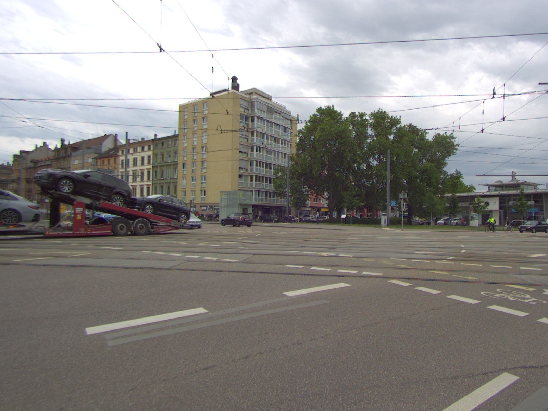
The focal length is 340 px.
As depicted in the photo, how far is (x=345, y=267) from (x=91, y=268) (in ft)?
19.0

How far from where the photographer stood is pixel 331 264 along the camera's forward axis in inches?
332

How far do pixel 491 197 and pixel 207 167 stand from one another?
6358 cm

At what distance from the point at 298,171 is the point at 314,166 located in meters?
4.53

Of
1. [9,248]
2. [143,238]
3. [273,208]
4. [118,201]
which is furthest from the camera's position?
[273,208]

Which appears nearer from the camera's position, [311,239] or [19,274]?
[19,274]

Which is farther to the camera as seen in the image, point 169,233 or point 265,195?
point 265,195

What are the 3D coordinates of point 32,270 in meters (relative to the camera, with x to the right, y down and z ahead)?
(-5.13, 1.34, 7.53)

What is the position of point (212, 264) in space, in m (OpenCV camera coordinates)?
(-1.50, 1.40, 8.40)

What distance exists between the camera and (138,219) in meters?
20.2

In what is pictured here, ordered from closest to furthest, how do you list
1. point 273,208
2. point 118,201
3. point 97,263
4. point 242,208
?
point 97,263
point 118,201
point 242,208
point 273,208

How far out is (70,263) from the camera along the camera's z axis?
8486 mm

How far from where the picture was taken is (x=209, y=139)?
64.5 meters

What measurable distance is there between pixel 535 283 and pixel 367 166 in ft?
171

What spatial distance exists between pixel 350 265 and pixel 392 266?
1.07m

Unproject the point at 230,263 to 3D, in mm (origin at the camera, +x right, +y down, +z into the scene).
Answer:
(-1078, 1390, 8474)

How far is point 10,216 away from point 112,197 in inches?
194

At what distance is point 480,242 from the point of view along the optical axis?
643 inches

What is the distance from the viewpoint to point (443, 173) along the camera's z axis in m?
58.9

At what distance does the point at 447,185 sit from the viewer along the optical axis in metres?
59.5

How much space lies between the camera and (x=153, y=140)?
251 ft

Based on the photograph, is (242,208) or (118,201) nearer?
(118,201)

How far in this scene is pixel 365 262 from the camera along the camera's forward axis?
357 inches
